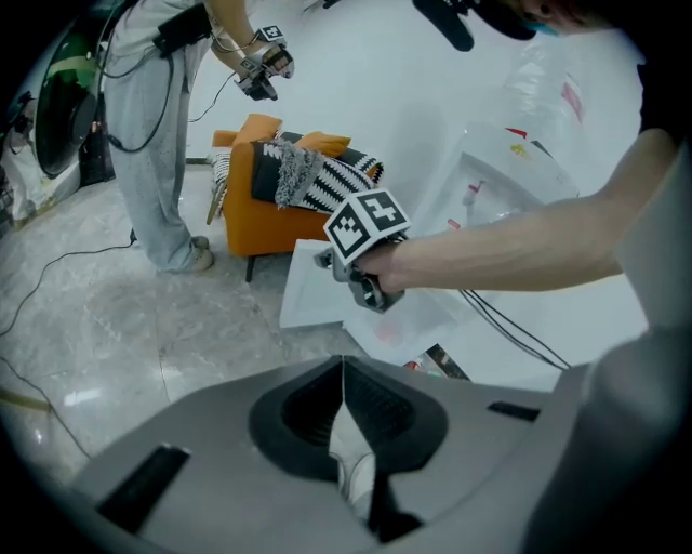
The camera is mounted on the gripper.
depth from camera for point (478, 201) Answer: Depth: 0.312m.
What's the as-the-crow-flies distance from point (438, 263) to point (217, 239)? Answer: Close to 1.057m.
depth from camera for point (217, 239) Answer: I'd estimate 0.782m.
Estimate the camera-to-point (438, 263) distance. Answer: Looks like 0.153m.
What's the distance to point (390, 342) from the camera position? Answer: 0.559m or so.
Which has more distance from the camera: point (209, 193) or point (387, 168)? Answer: That would be point (209, 193).
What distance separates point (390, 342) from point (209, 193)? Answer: Around 1.748m, point to point.
